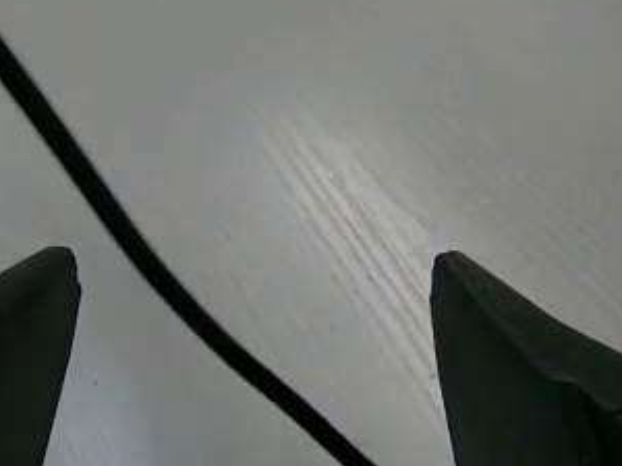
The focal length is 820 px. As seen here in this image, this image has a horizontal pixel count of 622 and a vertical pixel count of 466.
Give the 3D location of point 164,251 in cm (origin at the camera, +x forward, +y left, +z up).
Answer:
(30.2, 5.4, -0.7)

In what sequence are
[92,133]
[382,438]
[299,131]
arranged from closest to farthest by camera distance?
[382,438], [299,131], [92,133]

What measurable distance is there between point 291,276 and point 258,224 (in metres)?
0.024

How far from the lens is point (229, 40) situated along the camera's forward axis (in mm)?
327

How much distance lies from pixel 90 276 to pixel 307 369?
94 mm

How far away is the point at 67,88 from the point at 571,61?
8.03 inches

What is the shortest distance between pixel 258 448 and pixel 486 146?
4.99 inches

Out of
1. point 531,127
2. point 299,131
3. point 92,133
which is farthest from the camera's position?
point 92,133

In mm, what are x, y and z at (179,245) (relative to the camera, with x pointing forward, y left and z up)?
(301, 49, -4)

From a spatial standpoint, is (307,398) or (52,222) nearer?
(307,398)

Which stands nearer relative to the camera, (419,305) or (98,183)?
(419,305)

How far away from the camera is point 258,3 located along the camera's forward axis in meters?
0.330

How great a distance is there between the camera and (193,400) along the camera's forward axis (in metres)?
0.279

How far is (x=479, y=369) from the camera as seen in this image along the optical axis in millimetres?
113

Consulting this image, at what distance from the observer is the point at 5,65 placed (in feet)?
1.155

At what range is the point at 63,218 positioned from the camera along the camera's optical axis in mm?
319

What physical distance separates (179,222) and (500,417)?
0.217m

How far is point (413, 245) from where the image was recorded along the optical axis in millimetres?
276

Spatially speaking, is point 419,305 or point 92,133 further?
point 92,133

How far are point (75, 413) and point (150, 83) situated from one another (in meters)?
0.133

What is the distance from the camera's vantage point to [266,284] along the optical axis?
28.6cm

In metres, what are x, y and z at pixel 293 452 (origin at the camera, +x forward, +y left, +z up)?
(0.264, 0.006, -0.069)

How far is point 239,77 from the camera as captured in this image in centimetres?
31.9
